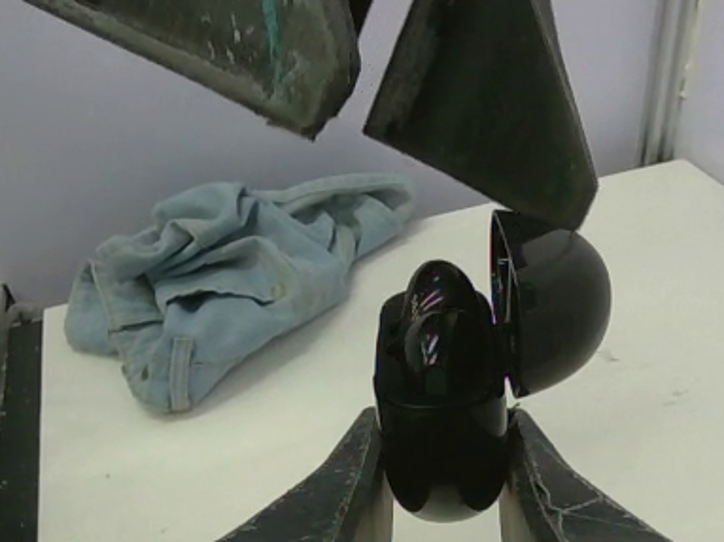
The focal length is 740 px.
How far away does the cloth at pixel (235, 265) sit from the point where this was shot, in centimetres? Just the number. 64.4
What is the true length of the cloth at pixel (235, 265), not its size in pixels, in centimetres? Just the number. 27.7
